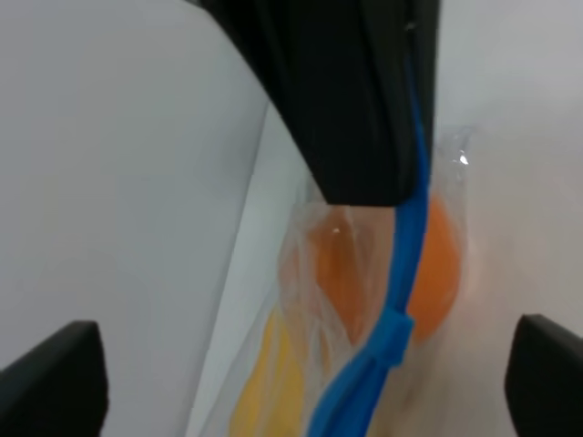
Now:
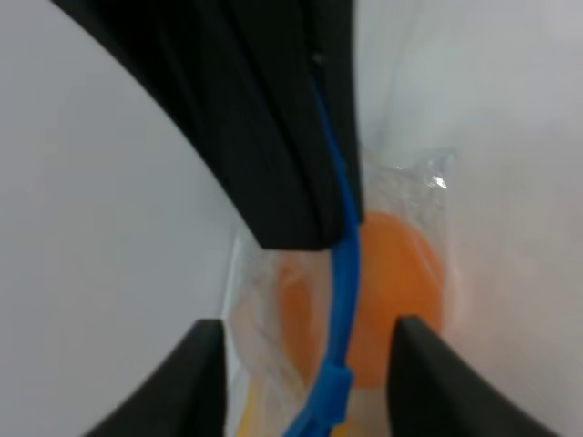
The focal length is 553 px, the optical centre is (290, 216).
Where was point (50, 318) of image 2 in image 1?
[60, 263]
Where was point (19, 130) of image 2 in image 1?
[37, 72]
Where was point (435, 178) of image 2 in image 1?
[457, 154]
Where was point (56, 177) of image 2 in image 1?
[73, 123]
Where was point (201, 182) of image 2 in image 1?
[215, 140]
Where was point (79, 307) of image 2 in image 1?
[89, 254]
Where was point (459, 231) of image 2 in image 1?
[477, 207]
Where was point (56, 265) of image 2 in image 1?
[69, 211]
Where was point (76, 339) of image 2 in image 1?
[84, 285]
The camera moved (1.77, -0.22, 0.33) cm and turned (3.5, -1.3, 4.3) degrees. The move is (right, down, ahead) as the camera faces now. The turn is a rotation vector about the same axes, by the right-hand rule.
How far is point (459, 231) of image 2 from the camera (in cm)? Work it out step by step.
Same point in image 1: (477, 207)
Lens distortion: small
Without the rotation = (477, 207) rotated by (-3.5, 1.3, -4.3) degrees = (491, 226)
Shift in x = 491 − 459 = 32 px
Pixels from centre = 491 − 290 = 201 px
Depth = (focal length × move right − pixels from centre × move ahead) / shift = (553 × 1.77 − 201 × 0.33) / 32 = (978.81 − 66.33) / 32 = 912.48 / 32 = 28.5 cm
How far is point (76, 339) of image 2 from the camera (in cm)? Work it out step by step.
Same point in image 1: (84, 285)
Lens distortion: small
Without the rotation = (84, 285) rotated by (-3.5, 1.3, -4.3) degrees = (103, 334)
Shift in x = 103 − 76 = 27 px
Pixels from centre = 103 − 290 = -187 px
Depth = (focal length × move right − pixels from centre × move ahead) / shift = (553 × 1.77 − (-187) × 0.33) / 27 = (978.81 − (-61.71)) / 27 = 1040.52 / 27 = 38.5 cm
